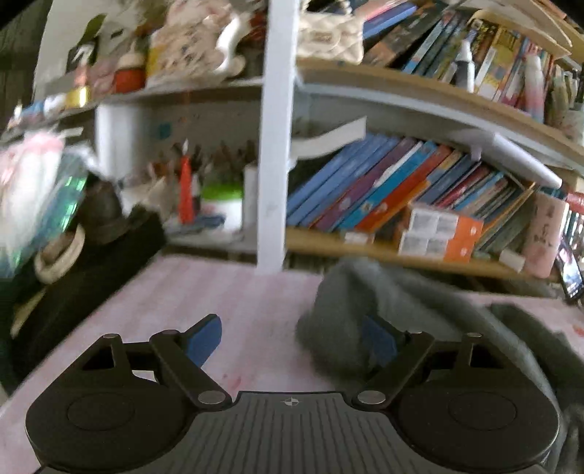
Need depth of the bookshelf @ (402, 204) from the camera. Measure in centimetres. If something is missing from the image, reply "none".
43.9 centimeters
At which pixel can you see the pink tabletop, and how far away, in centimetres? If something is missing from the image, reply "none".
(219, 303), 33.9 centimeters
